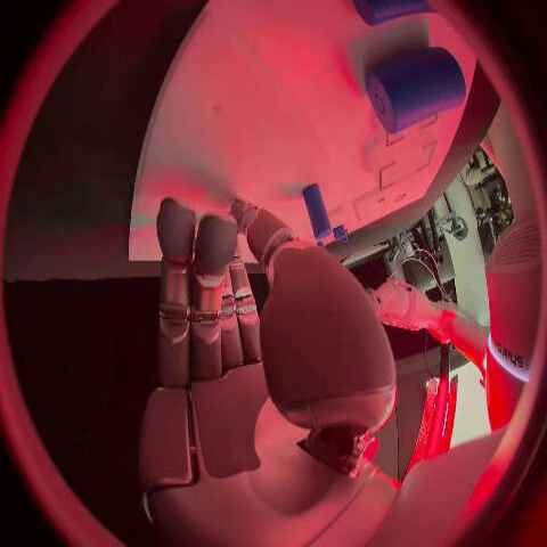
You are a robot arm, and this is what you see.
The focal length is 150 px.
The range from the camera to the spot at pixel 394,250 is 1182mm.
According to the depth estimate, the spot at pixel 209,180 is 97mm from the camera.
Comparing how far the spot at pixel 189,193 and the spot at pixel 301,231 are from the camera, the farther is the spot at pixel 301,231.
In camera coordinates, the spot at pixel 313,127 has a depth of 81mm.
